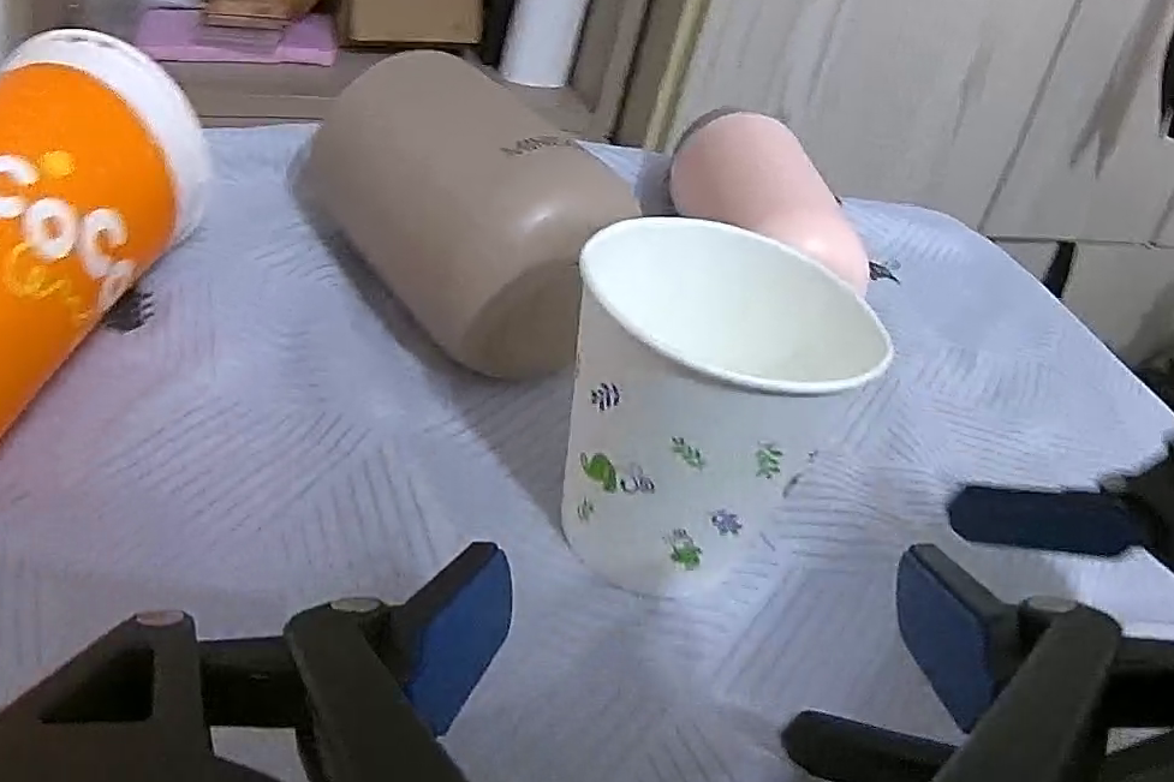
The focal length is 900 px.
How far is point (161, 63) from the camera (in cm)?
59.8
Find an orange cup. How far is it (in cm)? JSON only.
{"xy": [59, 186], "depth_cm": 19.1}
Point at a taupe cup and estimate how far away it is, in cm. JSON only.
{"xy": [466, 203], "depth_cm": 24.8}
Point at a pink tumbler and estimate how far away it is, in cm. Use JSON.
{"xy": [740, 171], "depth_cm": 35.1}
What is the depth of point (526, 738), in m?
0.183
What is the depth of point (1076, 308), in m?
1.107
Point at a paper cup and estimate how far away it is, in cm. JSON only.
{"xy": [740, 419], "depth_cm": 19.2}
